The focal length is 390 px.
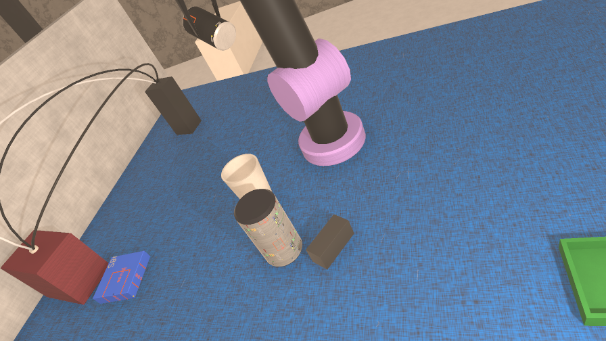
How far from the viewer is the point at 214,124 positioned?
100.9 cm

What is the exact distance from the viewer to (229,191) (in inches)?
31.31

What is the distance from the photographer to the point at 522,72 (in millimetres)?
739

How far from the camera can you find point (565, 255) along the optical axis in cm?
46.0

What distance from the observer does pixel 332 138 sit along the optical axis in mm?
728

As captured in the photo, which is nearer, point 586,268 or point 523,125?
point 586,268

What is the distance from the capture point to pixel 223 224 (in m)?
0.732

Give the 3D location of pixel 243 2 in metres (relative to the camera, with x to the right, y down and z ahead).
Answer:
(-0.092, -0.259, 0.597)

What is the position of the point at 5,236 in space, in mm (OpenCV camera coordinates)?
(-555, 123, 721)

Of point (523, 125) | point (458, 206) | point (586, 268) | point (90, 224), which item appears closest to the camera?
point (586, 268)

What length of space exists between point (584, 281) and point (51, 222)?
3.031 ft

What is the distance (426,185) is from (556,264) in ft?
0.691

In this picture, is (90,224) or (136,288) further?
(90,224)

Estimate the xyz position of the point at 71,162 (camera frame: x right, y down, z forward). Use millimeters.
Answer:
(-520, -17, 868)

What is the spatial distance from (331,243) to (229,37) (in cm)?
56.5

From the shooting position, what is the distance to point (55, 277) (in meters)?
0.666

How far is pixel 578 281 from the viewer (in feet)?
1.430

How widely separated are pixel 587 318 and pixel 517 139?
309 mm

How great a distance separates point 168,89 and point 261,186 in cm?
44.5

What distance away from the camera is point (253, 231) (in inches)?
21.73

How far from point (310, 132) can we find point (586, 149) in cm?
43.8

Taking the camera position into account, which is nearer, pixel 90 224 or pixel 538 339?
pixel 538 339

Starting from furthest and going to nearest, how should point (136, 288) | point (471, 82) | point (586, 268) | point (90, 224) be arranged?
point (90, 224), point (471, 82), point (136, 288), point (586, 268)
